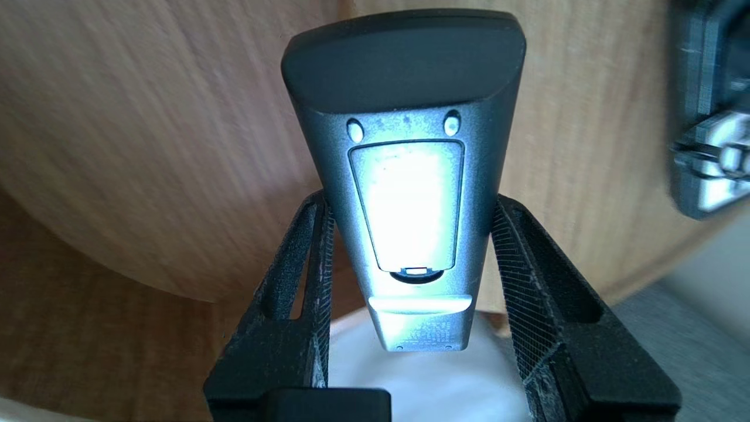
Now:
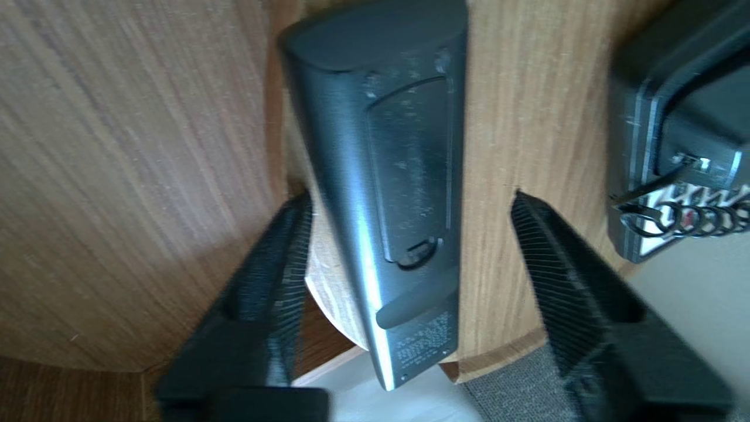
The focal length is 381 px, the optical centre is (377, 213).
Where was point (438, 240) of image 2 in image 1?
moved
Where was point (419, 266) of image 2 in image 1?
moved
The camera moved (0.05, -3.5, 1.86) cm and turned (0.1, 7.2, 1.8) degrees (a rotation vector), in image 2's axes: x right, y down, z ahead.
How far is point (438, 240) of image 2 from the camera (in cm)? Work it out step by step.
Same point in image 1: it moved, so can't triangulate
Depth ≈ 13.3 cm
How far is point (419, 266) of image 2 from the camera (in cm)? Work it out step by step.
Same point in image 1: it moved, so can't triangulate
Depth ≈ 13.7 cm
